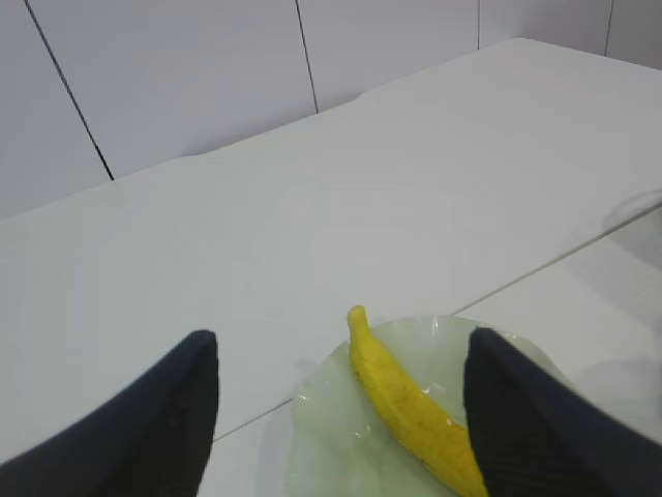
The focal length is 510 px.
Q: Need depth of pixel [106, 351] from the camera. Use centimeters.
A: 56.4 cm
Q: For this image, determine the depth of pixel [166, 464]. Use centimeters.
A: 8.9 cm
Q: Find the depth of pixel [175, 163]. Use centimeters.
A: 92.9 cm
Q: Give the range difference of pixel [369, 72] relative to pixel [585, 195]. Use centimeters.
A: 38.5 cm
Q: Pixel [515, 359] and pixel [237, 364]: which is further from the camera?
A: pixel [237, 364]
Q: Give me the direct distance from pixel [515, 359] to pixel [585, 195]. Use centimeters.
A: 61.8 cm
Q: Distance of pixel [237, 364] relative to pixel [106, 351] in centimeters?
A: 16.0 cm
